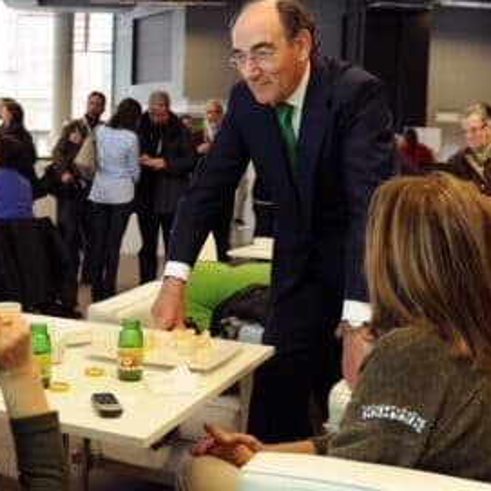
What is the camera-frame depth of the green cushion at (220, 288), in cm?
397.9
